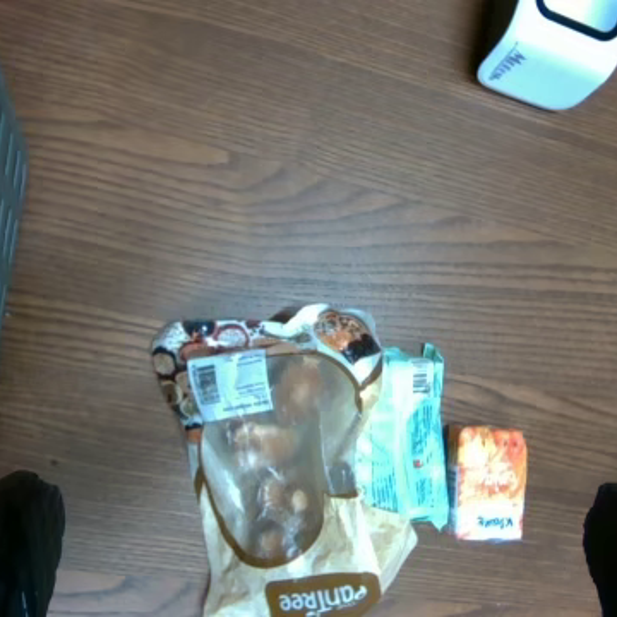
Compare the true physical dimensions of the teal packet and the white barcode label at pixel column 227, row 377. Which is smaller?
white barcode label
which way does the white barcode label need to move to get to the teal packet? left or right?
right
